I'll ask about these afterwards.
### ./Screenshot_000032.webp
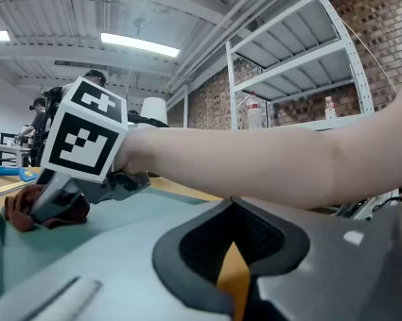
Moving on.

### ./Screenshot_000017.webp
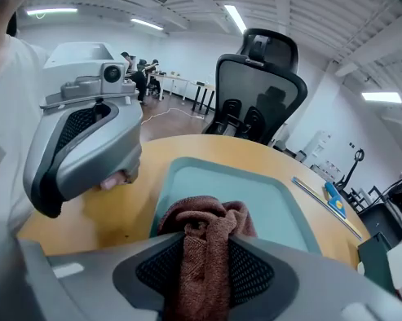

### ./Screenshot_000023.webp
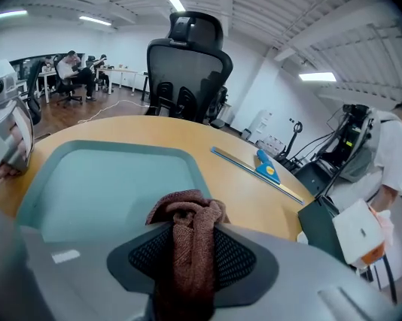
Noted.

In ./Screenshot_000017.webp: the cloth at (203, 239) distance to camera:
9 cm
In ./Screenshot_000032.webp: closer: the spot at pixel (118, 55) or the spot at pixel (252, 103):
the spot at pixel (252, 103)
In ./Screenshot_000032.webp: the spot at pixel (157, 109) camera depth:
66 cm
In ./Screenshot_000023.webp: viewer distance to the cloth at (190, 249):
7 cm
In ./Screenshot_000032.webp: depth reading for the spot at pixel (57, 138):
8 cm
